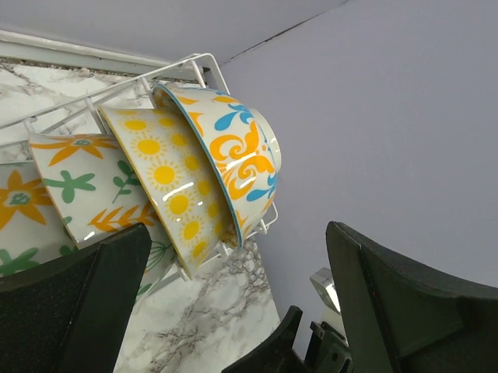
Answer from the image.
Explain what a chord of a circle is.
A chord is a straight line segment whose two ends both lie on the circle.
Along the approach axis, how far is the cream floral bowl near <82, 183> ahead of the jaws? In meters, please. A rough figure will do.
around 0.01 m
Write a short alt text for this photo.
Colourful patterned dishes stand in a white wire rack on a marbled surface, seen past dark gripper fingers.
What distance lies between the blue-orange bowl near <237, 155> and the tips of the gripper? In meters, please. A rough figure will do.
around 0.04 m
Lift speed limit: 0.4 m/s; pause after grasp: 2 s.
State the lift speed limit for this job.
0.4 m/s
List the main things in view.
Patterned dishes, a white wire rack, a marbled surface, a plain wall and parts of a dark gripper.
If I'm looking through this camera, how far away is the yellow sun-patterned bowl near <167, 180>? In meters, please. A rough figure will do.
around 0.15 m
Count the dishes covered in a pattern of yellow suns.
Just one
